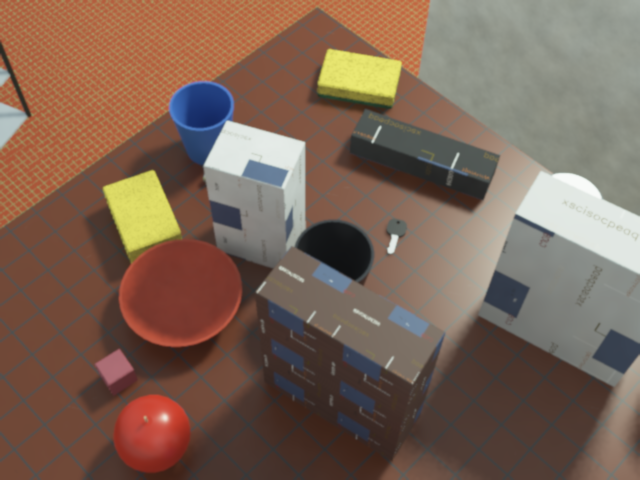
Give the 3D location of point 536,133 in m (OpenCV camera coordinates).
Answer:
(0.380, -0.187, 1.517)

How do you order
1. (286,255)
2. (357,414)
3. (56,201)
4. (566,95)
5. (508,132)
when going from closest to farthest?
(286,255), (357,414), (56,201), (566,95), (508,132)

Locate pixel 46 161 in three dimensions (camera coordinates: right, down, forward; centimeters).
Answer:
(-59.5, -17.1, 188.0)

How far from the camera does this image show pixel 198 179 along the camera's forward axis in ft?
3.502

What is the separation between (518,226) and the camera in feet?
2.656

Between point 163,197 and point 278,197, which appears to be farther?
point 163,197

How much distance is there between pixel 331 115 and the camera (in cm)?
112.4

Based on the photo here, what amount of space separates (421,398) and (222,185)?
29.3cm

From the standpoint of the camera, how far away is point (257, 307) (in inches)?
30.64

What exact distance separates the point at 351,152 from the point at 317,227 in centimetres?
19.4

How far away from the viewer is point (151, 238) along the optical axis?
3.204ft

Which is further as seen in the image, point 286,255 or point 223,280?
point 223,280

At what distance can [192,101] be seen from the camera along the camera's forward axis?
105.8cm

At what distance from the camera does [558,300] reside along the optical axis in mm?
864

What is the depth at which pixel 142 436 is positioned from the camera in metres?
0.824

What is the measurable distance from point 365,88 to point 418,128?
0.098 meters

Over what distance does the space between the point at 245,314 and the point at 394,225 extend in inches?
8.22
